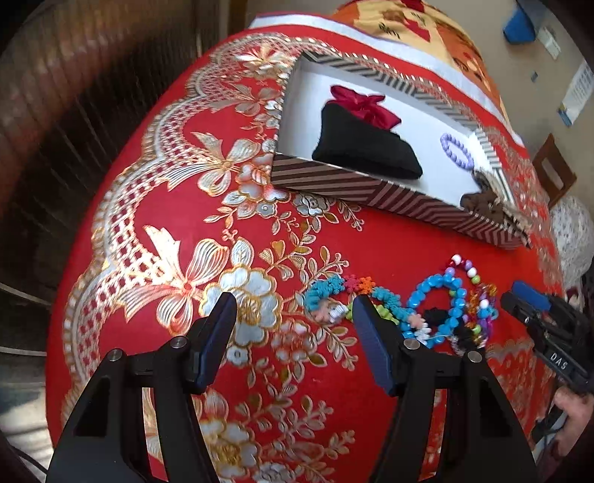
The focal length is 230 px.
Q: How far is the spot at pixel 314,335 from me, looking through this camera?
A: About 5.5in
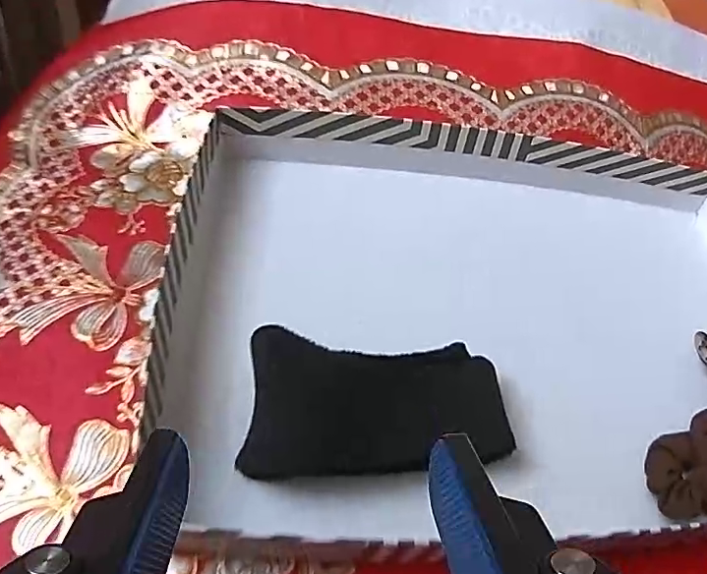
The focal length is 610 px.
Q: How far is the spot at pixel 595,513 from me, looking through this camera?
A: About 9.1in
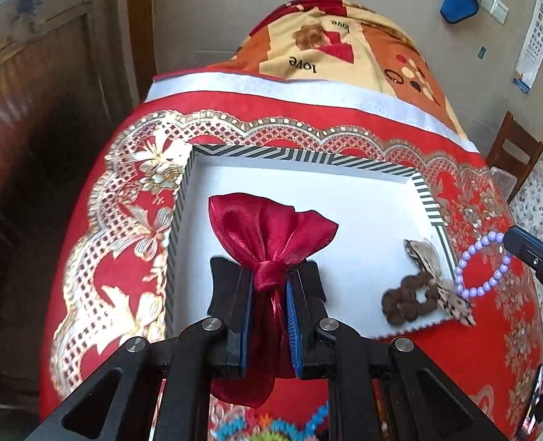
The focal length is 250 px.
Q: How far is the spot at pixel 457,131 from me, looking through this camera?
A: About 18.1in
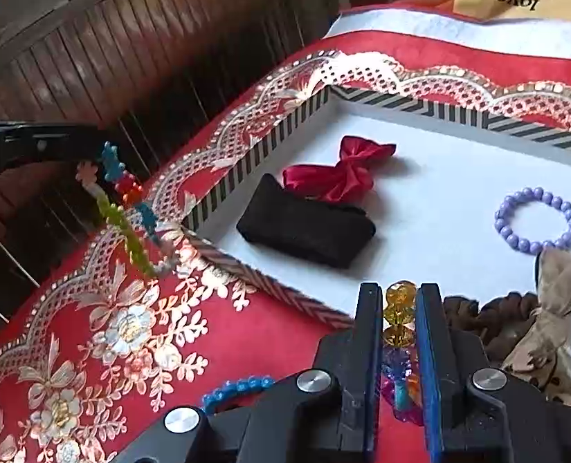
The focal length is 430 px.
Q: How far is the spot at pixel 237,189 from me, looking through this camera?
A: About 15.3in
